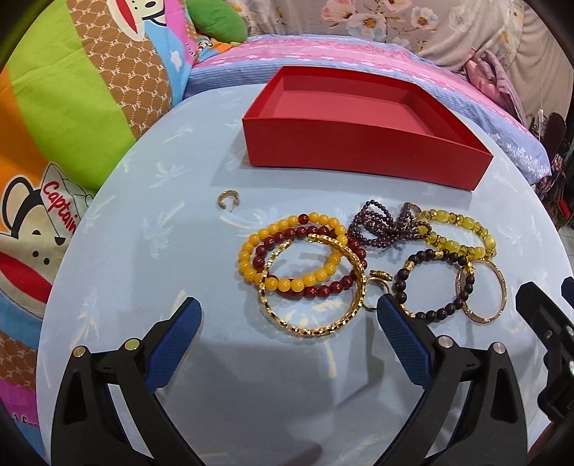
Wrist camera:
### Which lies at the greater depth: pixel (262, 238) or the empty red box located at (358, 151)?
The empty red box located at (358, 151).

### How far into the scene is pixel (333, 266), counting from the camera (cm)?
12.3 centimetres.

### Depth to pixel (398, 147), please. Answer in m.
0.160 metres.

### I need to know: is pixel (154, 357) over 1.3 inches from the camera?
Yes.

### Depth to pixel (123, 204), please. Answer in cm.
17.5 centimetres.

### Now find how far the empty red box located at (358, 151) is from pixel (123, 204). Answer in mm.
227 millimetres.

